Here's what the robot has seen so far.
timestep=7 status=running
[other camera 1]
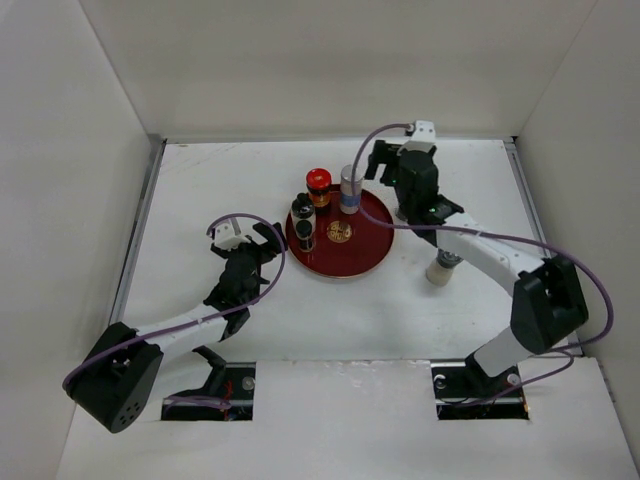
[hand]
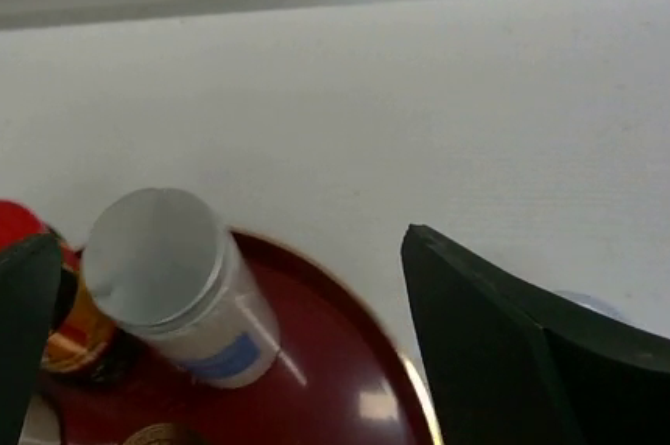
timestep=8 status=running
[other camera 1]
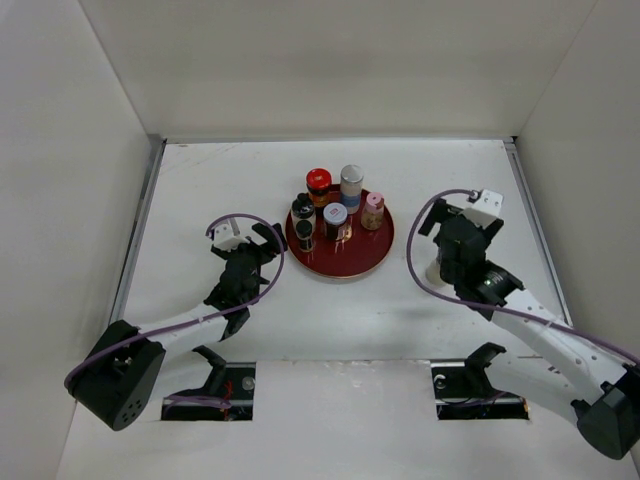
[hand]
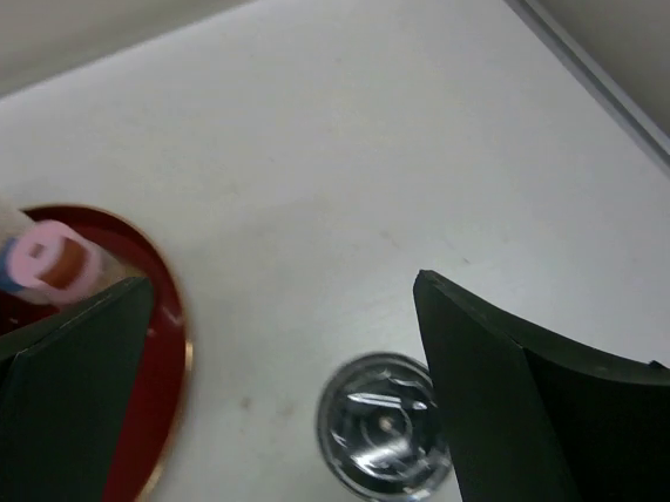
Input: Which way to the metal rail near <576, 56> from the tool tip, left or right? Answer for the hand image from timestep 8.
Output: Right.
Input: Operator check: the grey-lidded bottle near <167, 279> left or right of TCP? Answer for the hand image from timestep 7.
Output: Left.
